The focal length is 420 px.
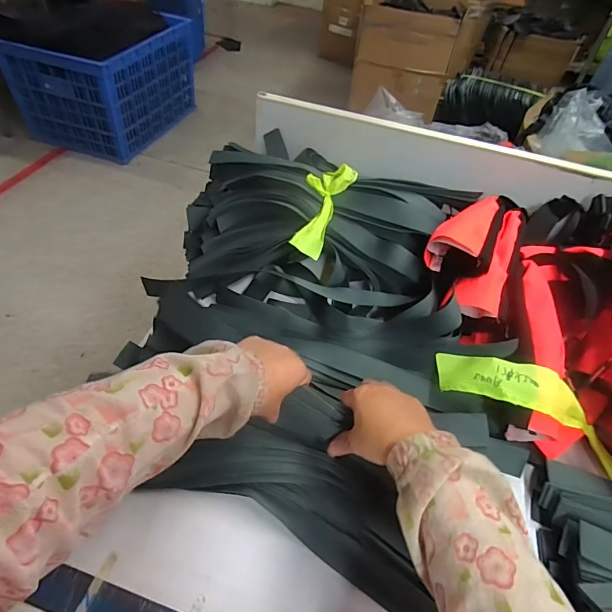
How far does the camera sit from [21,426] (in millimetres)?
255

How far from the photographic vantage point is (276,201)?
0.668 m

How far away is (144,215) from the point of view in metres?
1.660

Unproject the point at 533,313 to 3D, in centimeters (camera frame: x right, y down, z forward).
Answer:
(28.5, 1.0, 52.2)

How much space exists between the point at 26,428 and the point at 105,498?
71mm

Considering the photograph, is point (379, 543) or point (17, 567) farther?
point (379, 543)

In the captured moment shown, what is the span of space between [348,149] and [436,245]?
313 mm

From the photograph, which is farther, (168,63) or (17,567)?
(168,63)

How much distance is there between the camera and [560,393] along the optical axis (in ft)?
1.600

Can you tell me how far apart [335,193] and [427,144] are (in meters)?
0.235

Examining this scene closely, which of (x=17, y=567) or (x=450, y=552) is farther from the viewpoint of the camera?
(x=450, y=552)

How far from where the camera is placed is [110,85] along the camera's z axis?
1846 mm

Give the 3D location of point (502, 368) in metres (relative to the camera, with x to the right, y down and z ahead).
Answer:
(0.239, 0.076, 0.507)

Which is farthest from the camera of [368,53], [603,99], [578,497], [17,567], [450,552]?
[368,53]

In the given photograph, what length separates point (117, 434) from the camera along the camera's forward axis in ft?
0.940

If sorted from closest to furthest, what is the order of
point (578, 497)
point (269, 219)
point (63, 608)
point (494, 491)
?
point (494, 491) → point (63, 608) → point (578, 497) → point (269, 219)

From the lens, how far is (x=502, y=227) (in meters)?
0.623

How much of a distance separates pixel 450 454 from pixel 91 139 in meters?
2.309

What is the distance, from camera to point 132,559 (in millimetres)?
429

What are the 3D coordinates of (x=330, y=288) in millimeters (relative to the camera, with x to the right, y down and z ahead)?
(38, -27, 650)

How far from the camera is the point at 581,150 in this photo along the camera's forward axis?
60.25 inches

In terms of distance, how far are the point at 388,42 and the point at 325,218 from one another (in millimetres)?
1882

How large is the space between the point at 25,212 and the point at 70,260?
37.1 cm
